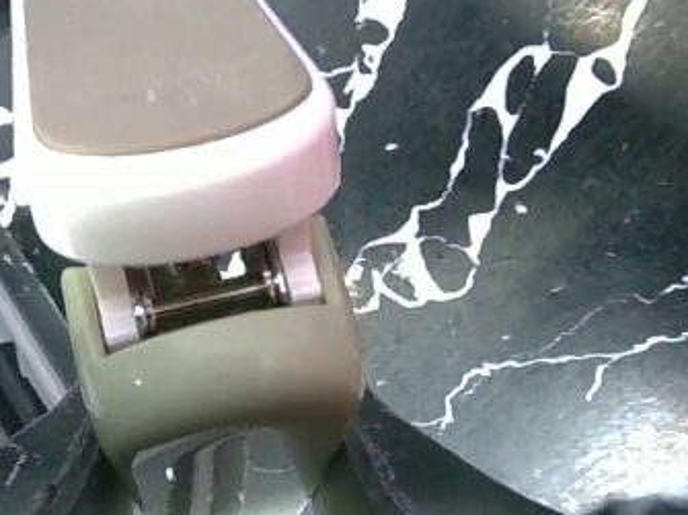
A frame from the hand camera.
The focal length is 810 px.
- I want the depth gap: how far behind the spot at <243, 232> is the spot at <348, 224>? A rough figure will do. Tell me briefly.
- 0.16 m more distance.
- I want the depth gap: how far behind the spot at <181, 128> is the spot at <489, 360>? A rough figure will do. Tell me briefly.
- 0.15 m more distance.
- I want the depth gap: how far behind the spot at <239, 390> is the spot at <571, 239>? A rough figure will do. Tell me briefly.
- 0.12 m more distance.
- Say the depth of the spot at <89, 15>. A rough figure will do. Tell me briefly.
- About 0.09 m from the camera.
